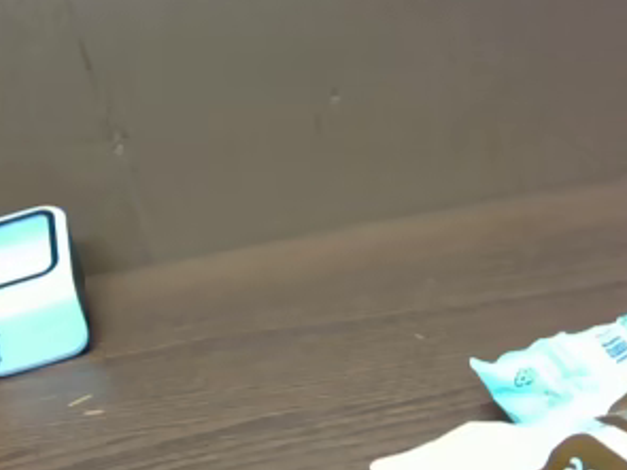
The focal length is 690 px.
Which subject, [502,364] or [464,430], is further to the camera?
[502,364]

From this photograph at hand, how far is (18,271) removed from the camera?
51.1 cm

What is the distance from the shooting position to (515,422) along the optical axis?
13.88 inches

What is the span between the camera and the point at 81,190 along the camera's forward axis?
62.6cm

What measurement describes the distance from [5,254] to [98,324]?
3.75 inches

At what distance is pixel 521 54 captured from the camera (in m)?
0.597

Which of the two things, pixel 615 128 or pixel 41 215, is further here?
pixel 615 128

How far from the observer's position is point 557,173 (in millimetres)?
637

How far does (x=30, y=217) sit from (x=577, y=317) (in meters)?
0.420

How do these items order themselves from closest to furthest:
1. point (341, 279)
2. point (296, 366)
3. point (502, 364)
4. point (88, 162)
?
point (502, 364)
point (296, 366)
point (341, 279)
point (88, 162)

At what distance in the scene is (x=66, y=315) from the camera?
501 millimetres

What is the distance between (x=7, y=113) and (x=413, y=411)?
44.0 cm

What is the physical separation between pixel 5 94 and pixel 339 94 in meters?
0.294

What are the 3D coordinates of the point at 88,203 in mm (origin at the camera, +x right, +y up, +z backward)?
(-213, 31, -631)

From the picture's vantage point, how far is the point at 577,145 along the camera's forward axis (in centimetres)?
62.8

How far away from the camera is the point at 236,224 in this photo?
645 mm

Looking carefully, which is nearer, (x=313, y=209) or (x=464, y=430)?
(x=464, y=430)

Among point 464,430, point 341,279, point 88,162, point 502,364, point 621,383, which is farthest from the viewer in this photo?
point 88,162

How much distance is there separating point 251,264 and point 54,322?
0.598ft

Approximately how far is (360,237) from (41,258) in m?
0.272

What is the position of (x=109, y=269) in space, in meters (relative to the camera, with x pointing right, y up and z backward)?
(-0.201, -0.033, -0.658)

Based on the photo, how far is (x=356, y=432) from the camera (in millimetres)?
382

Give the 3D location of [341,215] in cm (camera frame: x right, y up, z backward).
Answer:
(2.3, 1.7, -64.5)
